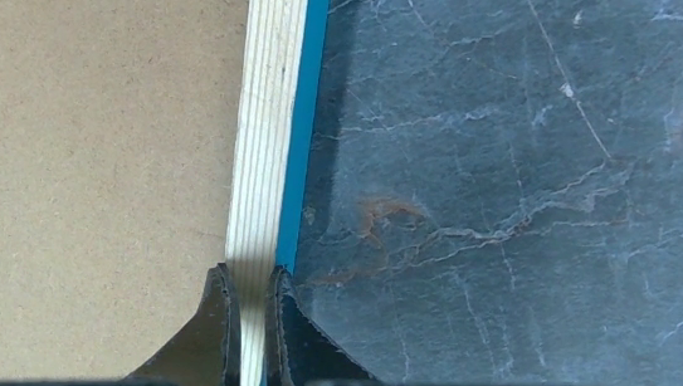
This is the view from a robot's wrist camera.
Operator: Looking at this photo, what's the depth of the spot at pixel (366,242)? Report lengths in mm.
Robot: ~157 millimetres.
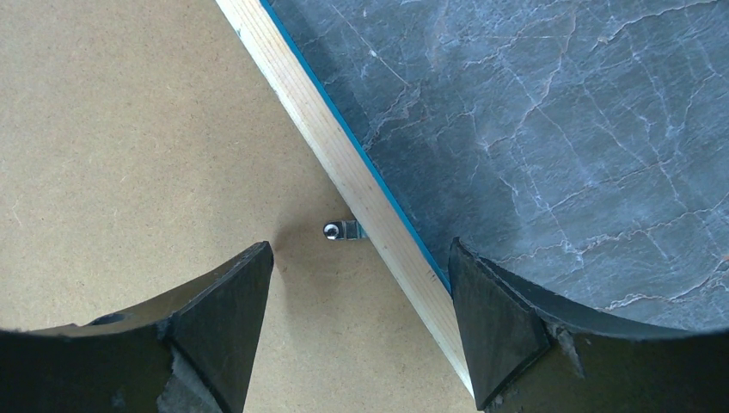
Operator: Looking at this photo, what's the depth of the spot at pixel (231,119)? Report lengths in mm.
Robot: ~158 millimetres.
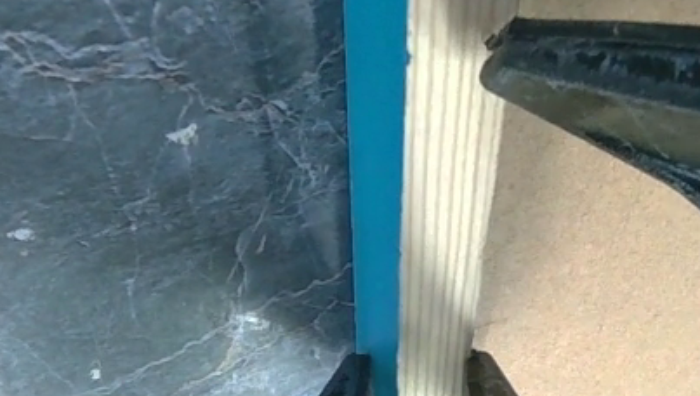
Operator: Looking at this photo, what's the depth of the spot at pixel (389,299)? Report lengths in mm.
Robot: ~131 millimetres.
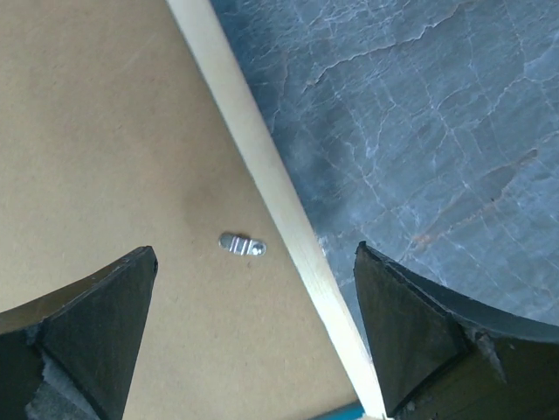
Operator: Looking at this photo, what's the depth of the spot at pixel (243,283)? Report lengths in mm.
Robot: ~203 millimetres.
